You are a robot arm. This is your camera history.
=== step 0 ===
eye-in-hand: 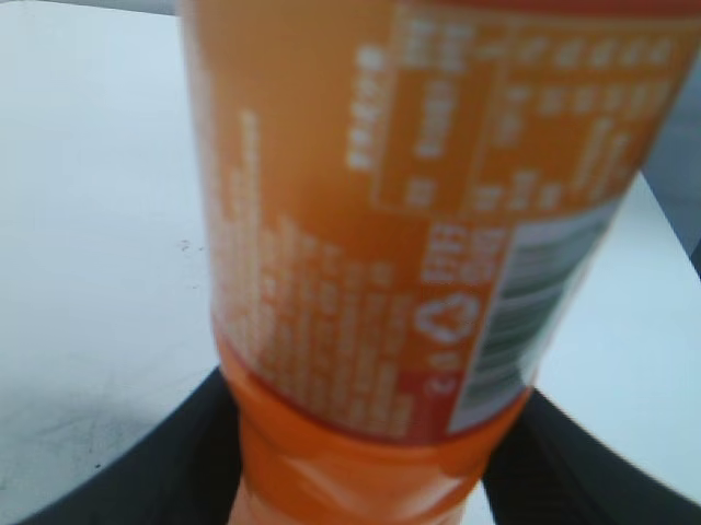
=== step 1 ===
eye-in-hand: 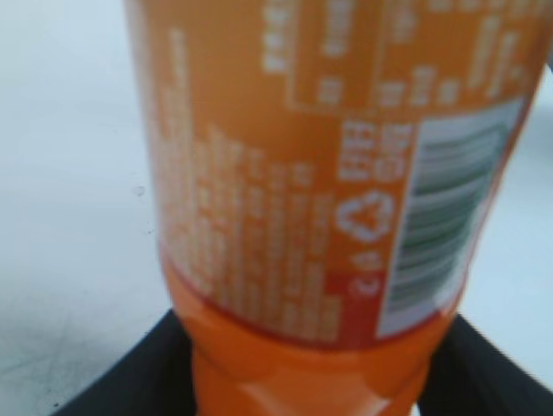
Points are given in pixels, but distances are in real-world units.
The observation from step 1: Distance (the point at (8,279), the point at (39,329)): 3.0cm.
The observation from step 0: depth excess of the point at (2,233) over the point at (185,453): 16.7cm.
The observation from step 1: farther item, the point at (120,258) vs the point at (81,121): The point at (81,121).
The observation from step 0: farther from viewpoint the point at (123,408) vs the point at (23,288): The point at (23,288).
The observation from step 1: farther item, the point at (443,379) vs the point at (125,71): The point at (125,71).
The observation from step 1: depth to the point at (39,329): 19.8cm.
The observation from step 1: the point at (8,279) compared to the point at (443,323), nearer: The point at (443,323).
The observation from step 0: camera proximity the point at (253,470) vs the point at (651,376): The point at (253,470).
